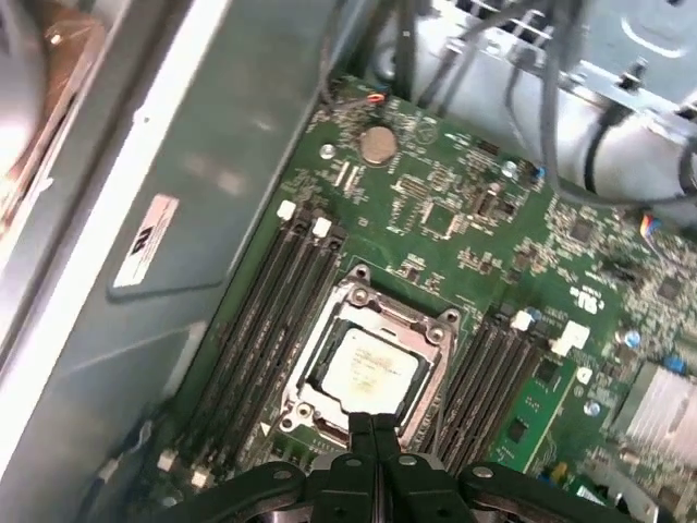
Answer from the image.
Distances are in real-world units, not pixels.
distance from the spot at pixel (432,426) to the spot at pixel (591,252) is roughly 131 mm
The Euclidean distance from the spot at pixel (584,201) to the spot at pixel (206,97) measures 199 mm.
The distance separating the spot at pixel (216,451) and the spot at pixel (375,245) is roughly 144 mm.
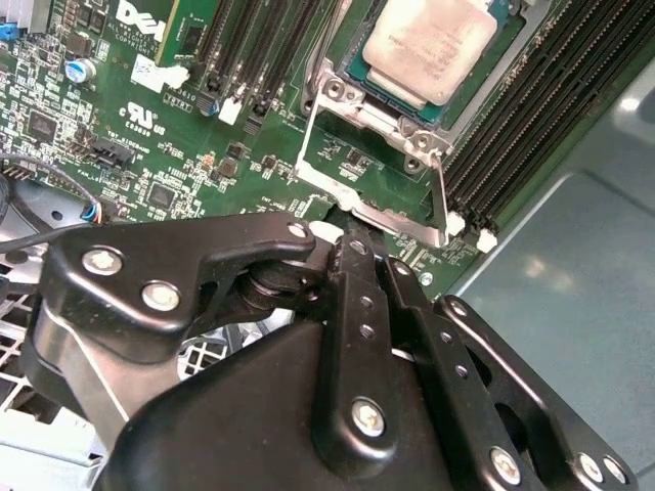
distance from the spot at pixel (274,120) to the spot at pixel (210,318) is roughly 113 mm
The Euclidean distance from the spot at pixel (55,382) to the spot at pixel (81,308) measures 21 mm.
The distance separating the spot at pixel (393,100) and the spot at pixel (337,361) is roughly 136 mm.
